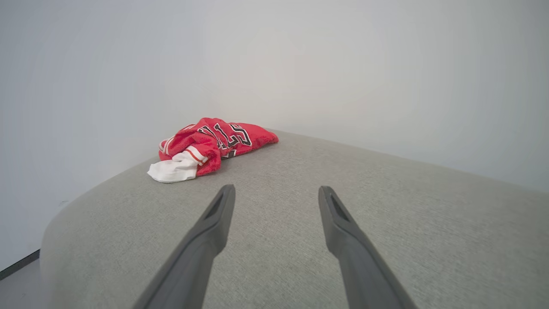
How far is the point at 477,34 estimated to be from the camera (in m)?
0.38

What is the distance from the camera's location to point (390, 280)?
2.38 inches

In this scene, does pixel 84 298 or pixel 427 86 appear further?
pixel 427 86

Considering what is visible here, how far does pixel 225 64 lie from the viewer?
816mm

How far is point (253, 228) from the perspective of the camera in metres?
0.26

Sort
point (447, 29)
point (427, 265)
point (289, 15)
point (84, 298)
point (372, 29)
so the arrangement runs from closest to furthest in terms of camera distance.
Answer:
point (427, 265)
point (84, 298)
point (447, 29)
point (372, 29)
point (289, 15)

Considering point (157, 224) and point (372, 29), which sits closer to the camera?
point (157, 224)

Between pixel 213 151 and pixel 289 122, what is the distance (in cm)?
41.8

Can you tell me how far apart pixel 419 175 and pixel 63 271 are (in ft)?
1.72

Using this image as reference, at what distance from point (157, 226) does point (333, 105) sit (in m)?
0.52

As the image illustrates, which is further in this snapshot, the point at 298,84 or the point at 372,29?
the point at 298,84

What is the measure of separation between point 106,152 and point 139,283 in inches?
31.82

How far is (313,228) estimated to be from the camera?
247 mm

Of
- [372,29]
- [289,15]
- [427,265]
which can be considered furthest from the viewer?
[289,15]

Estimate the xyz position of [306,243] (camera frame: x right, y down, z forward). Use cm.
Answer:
(3.6, 9.8, 23.1)

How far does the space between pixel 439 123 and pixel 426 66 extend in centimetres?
13.1

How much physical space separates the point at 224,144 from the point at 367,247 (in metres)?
0.37

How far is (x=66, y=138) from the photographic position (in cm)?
72.3

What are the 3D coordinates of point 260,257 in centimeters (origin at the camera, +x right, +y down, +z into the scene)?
(-1.4, 11.1, 22.6)

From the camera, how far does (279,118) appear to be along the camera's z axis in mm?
754

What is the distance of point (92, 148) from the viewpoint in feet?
2.59

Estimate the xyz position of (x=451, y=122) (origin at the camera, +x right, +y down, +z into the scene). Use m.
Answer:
(0.394, -0.068, 0.456)

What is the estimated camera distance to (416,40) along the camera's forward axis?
439mm
